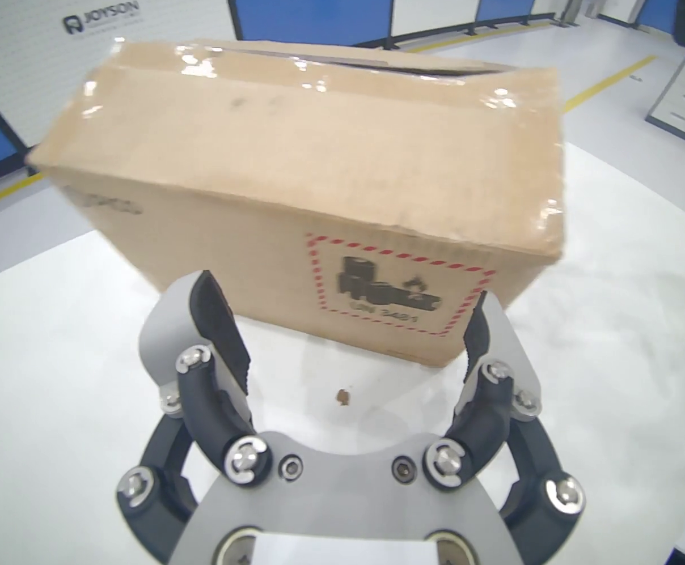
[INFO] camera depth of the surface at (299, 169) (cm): 14
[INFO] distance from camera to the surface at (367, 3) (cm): 205
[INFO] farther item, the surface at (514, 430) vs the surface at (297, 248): surface at (297, 248)
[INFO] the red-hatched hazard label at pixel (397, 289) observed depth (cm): 16
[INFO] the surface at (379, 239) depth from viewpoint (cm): 13
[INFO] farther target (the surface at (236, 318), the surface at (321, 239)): surface at (236, 318)
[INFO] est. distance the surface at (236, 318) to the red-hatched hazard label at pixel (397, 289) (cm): 19
